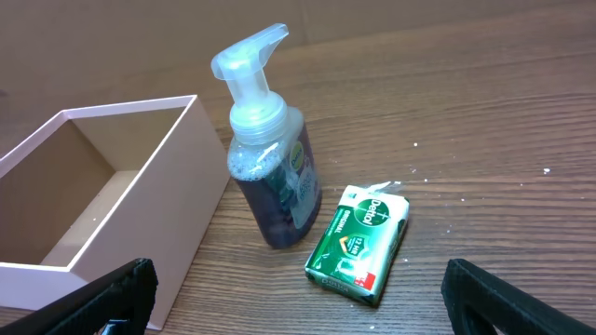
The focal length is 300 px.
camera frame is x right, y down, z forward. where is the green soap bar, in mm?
(50, 58, 226)

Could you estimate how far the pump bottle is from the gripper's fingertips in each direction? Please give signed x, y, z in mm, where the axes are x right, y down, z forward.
(-18, -40, 118)

